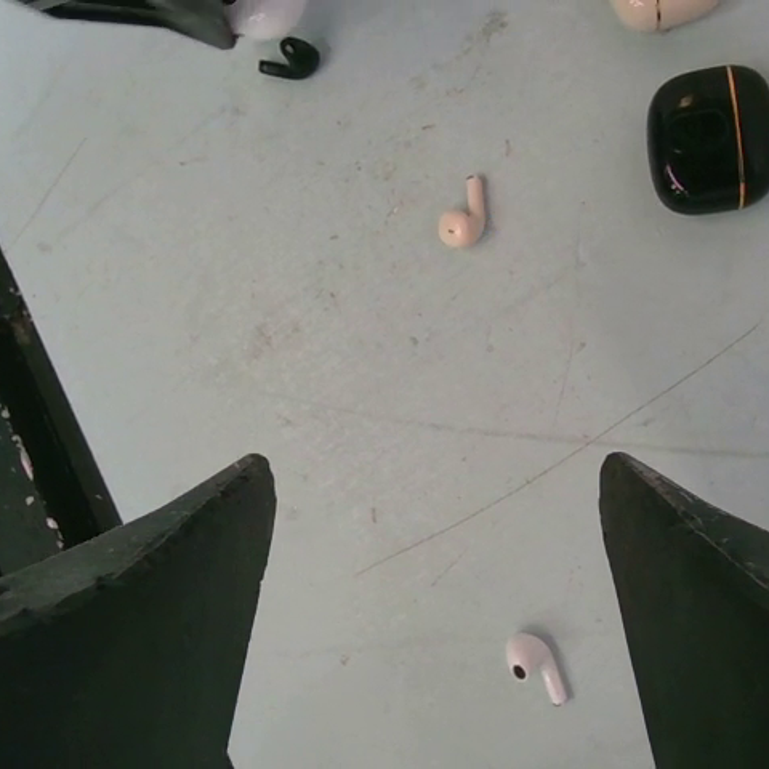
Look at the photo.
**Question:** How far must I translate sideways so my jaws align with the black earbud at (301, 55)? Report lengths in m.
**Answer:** Looks like 0.060 meters to the left.

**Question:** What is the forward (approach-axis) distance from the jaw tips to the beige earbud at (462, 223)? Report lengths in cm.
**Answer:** Around 14.7 centimeters to go.

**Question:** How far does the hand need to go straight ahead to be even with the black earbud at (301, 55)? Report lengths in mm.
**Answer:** Approximately 228 millimeters.

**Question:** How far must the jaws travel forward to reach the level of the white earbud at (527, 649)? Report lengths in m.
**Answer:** 0.010 meters in the pointing direction.

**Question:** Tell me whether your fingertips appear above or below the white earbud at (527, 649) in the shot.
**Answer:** In the shot, the fingertips are above the white earbud at (527, 649).

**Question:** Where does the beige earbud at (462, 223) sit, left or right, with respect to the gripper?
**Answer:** From what I can see, right.

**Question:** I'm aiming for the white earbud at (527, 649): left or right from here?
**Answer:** Should be right.

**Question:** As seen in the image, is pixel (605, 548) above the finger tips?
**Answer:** No.

